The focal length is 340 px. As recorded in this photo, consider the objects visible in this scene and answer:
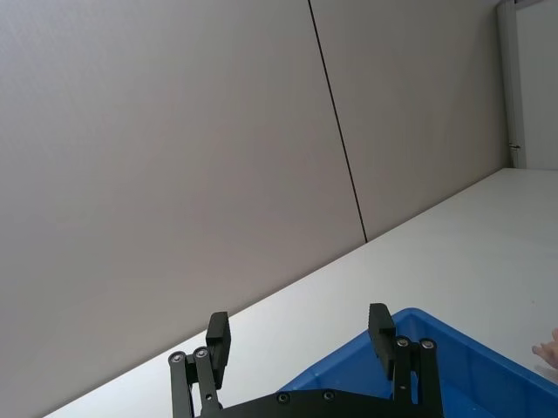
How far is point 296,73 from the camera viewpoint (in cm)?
54.0

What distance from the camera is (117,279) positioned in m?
0.462

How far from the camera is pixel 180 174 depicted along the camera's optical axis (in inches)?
18.97

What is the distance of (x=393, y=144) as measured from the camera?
65.0cm

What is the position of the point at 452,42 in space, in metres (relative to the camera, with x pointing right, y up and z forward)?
(0.336, 0.317, 0.667)

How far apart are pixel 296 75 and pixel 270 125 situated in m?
0.092

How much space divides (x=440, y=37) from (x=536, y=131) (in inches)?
11.30

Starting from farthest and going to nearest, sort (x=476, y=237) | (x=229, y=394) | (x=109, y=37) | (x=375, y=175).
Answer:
(x=375, y=175), (x=476, y=237), (x=109, y=37), (x=229, y=394)

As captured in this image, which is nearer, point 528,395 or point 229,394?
point 528,395

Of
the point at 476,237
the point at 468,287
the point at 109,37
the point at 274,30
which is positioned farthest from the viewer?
the point at 476,237

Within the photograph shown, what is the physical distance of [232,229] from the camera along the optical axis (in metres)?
0.529

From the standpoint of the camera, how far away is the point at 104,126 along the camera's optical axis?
431 millimetres

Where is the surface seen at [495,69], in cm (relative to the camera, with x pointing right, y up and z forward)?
(46.3, 29.0, 73.2)

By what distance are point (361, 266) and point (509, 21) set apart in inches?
22.70

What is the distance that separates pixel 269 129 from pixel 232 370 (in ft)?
1.129

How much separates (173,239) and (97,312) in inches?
5.35

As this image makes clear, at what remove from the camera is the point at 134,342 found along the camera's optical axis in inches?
19.11

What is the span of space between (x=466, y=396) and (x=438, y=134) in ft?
1.706

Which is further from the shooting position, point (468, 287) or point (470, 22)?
point (470, 22)

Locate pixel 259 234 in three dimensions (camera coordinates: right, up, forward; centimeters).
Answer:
(-3.4, -5.0, 55.2)

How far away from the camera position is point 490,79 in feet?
2.397

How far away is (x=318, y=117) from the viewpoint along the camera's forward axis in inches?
22.42

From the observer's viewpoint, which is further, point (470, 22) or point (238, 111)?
point (470, 22)
